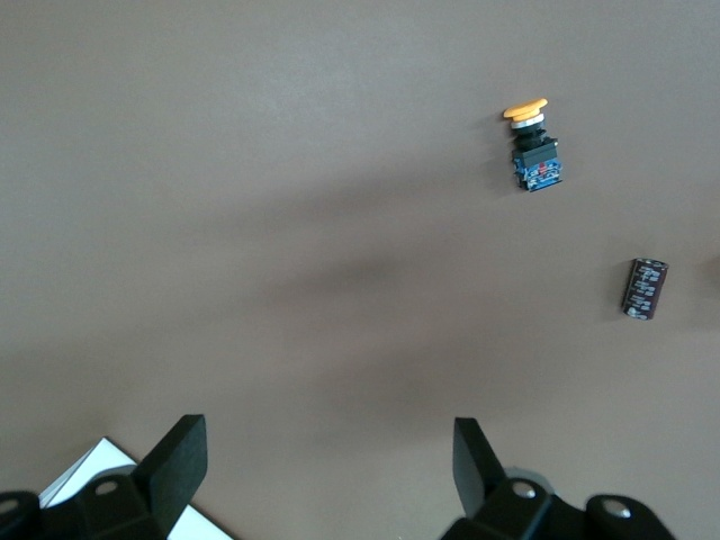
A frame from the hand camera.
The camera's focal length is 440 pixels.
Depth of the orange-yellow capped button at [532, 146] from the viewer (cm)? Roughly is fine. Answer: 41 centimetres
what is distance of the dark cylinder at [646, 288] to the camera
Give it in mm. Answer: 458 millimetres
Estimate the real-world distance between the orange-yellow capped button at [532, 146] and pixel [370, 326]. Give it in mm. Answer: 247 millimetres
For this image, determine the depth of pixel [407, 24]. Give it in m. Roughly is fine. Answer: 0.39 metres
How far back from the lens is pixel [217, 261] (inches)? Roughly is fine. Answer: 18 inches
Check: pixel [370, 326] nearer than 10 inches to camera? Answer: no
